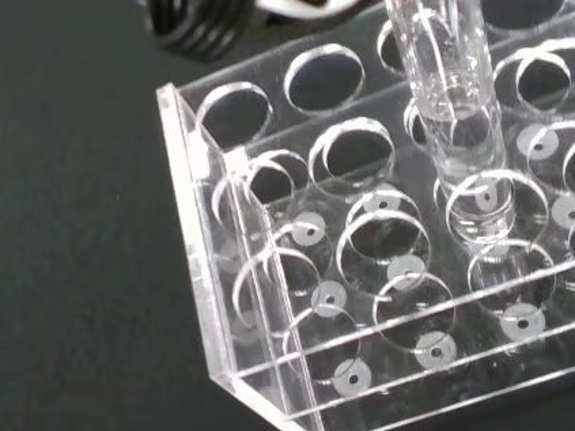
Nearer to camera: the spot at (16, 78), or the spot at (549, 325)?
The spot at (549, 325).

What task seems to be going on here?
Placing or removing a test tube

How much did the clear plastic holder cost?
The photo can't show what the holder cost.

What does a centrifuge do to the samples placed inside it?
It spins them quickly so that their denser parts separate from the lighter ones.

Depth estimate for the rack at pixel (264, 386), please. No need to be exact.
Roughly 18 cm.

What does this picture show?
A clear plastic rack with round holes stands on a dark surface, with a transparent tube in one of its holes and part of a dark gripper at the top edge.

